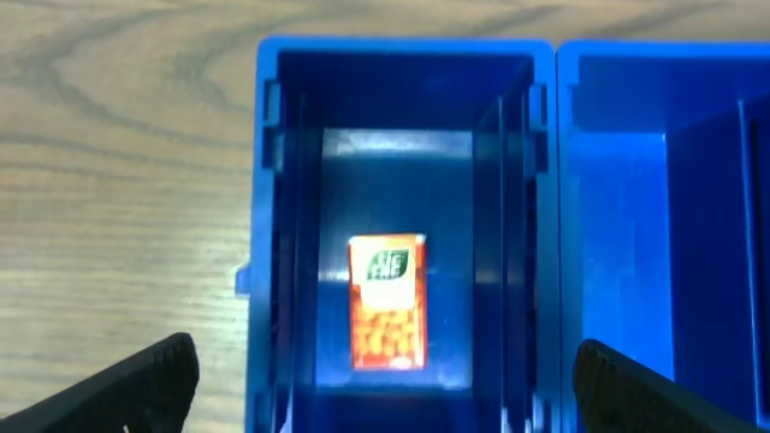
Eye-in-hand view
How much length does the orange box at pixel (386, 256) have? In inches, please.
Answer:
2.1 inches
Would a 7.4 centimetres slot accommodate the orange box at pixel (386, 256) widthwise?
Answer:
Yes
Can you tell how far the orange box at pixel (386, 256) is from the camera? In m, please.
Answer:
0.160 metres
